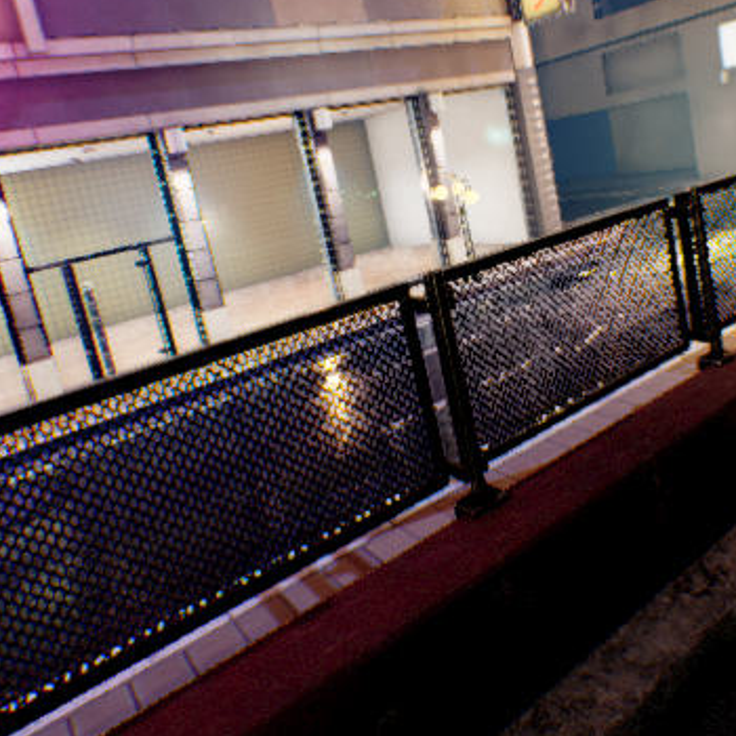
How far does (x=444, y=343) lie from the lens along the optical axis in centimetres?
350

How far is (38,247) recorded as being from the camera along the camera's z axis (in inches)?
724

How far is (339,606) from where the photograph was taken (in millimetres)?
3308

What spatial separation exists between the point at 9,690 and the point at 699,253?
5817mm

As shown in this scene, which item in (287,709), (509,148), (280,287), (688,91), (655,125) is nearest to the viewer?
(287,709)

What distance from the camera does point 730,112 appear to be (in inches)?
816

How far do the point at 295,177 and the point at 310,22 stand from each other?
8.52 m

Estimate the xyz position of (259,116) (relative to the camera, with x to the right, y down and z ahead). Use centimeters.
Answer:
(-211, -503, 1317)

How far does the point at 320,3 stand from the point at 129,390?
12.3 metres

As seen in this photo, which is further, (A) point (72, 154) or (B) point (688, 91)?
(B) point (688, 91)

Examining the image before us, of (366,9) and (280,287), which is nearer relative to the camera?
(366,9)

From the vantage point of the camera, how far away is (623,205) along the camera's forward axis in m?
22.1

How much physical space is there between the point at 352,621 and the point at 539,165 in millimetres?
15276

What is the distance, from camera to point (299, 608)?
5186 millimetres

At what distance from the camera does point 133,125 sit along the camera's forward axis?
39.1ft

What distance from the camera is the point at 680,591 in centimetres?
384

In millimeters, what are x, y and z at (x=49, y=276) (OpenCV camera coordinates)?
(-8030, -2551, 18641)

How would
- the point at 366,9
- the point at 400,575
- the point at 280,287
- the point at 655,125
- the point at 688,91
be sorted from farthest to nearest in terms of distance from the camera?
the point at 655,125 > the point at 688,91 > the point at 280,287 > the point at 366,9 > the point at 400,575

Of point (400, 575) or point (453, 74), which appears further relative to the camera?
point (453, 74)

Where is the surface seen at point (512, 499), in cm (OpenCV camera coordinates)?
(80, 69, 373)

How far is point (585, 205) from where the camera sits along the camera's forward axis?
24371 mm

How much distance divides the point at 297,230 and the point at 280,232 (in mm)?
562

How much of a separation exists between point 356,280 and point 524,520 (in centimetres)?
1131
